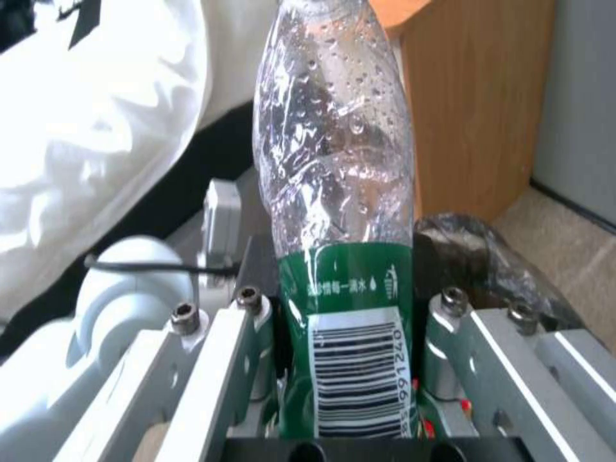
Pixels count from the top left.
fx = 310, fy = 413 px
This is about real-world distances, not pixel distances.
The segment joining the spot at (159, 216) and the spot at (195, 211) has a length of 9 centimetres.
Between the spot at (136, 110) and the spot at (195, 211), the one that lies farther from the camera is the spot at (195, 211).
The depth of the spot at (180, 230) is 85 centimetres.
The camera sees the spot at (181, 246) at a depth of 83 centimetres.
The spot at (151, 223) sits 79 centimetres from the camera.
